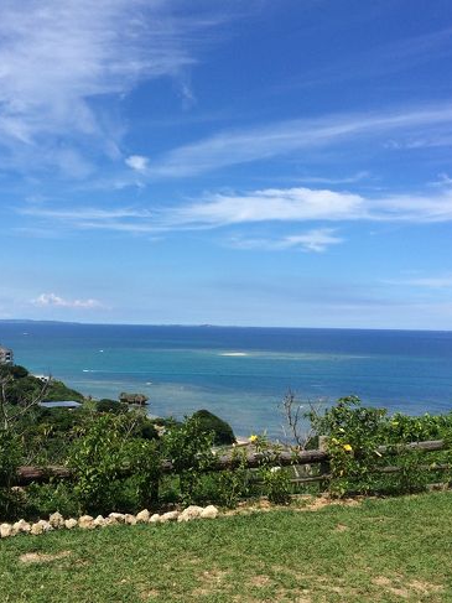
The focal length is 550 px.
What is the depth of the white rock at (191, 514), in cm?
774.2
